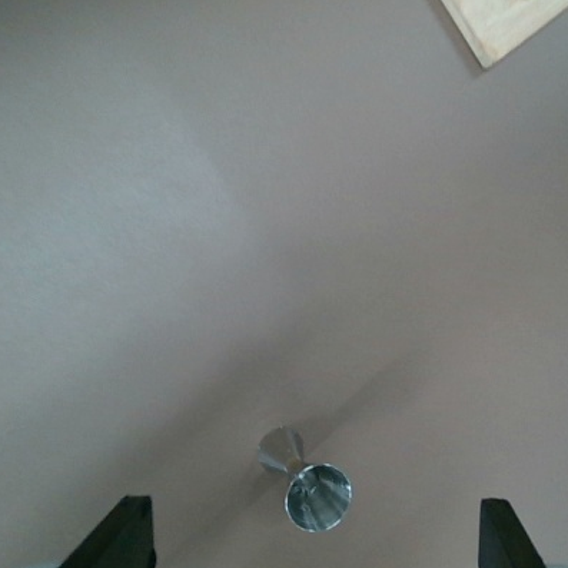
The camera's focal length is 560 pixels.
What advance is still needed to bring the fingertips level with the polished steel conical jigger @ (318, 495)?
In the gripper's forward direction, the gap from the tips to the polished steel conical jigger @ (318, 495) measures 21.6 cm.

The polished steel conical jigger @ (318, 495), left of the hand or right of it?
With the gripper as reference, the polished steel conical jigger @ (318, 495) sits to the left.

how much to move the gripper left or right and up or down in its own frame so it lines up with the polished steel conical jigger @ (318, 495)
The alignment correction needed for the polished steel conical jigger @ (318, 495) in the tool frame is 1.5 cm to the left and 9.6 cm down.

